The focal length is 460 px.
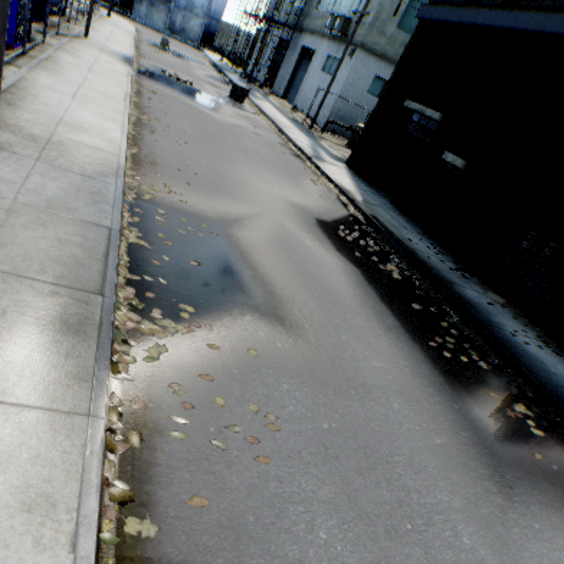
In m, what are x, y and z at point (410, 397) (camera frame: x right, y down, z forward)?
(1.77, 1.66, 6.64)

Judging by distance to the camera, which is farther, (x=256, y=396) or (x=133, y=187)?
(x=133, y=187)

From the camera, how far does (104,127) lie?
11013 mm

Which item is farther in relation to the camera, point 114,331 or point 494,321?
point 494,321

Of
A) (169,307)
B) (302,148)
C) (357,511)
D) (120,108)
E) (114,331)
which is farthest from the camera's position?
(302,148)

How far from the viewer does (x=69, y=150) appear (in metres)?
8.66

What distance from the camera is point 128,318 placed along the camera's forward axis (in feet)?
17.1

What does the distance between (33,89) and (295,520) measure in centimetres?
1181

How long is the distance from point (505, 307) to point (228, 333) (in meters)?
8.98

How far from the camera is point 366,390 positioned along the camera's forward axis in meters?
6.26

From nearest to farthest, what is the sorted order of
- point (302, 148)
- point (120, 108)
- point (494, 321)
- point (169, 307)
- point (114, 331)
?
point (114, 331), point (169, 307), point (494, 321), point (120, 108), point (302, 148)

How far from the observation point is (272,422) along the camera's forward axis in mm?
4822

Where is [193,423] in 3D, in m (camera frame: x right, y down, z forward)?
(-0.87, 1.38, 4.26)

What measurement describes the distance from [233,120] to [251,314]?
16886mm

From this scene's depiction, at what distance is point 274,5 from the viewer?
38.7 metres

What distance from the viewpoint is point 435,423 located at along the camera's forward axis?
6323 mm

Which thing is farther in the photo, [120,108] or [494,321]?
[120,108]

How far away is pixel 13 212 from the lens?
578 centimetres

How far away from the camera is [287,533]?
145 inches

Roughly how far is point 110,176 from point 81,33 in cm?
2002

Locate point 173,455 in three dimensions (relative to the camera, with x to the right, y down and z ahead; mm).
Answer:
(-962, 1531, 3820)

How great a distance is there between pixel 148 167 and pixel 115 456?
27.0ft

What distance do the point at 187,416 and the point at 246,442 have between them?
636 mm
